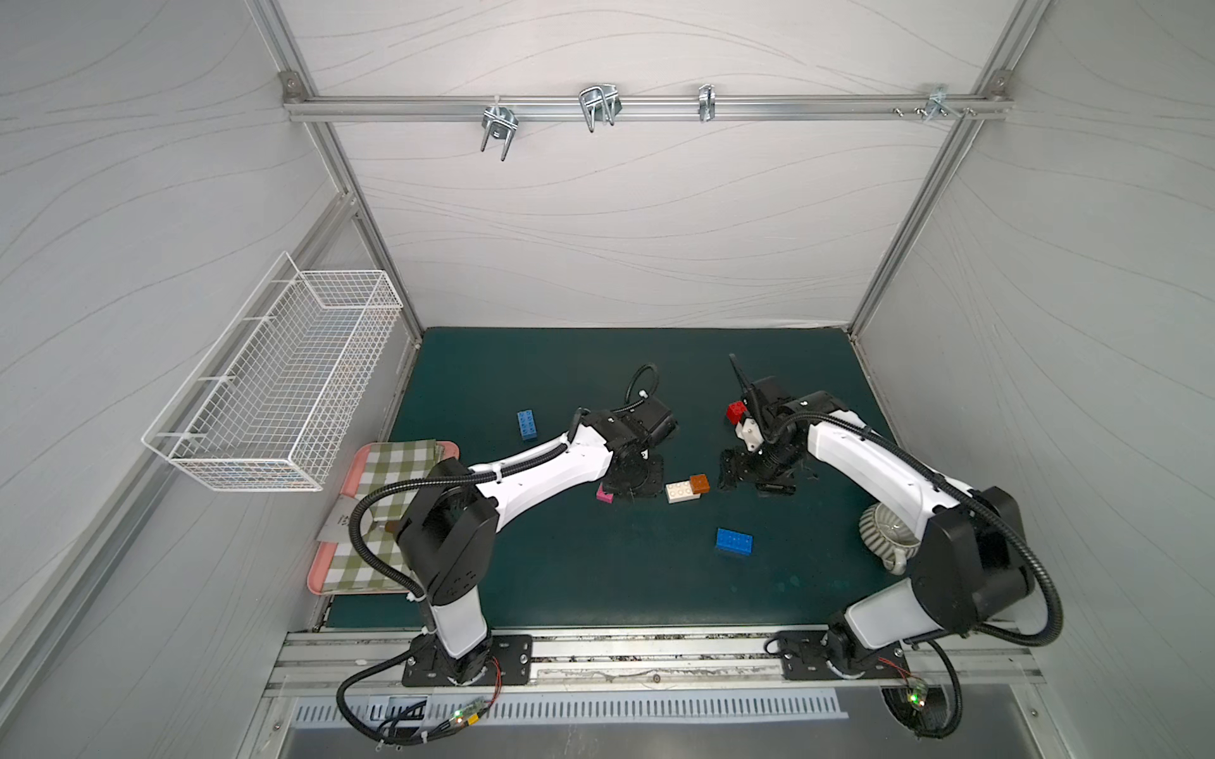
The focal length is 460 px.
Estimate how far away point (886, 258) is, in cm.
110.2
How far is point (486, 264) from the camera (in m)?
1.11
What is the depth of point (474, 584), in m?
0.50
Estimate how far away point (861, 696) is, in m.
0.72
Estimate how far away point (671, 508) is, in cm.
92.3
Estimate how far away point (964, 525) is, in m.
0.44
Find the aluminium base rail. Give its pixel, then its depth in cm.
(659, 656), 76.3 cm
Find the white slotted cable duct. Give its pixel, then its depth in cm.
(803, 703), 71.8 cm
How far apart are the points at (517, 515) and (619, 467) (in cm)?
15.8
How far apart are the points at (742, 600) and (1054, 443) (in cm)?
55.3
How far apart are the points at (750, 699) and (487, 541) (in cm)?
54.6
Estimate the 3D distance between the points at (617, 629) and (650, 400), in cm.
40.4
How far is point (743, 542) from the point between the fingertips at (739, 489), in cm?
10.2
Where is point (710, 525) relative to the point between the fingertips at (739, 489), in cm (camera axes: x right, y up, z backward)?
-4.2, -8.2, -5.3
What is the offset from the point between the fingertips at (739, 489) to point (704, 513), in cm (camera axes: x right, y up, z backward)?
-5.2, -6.6, -7.1
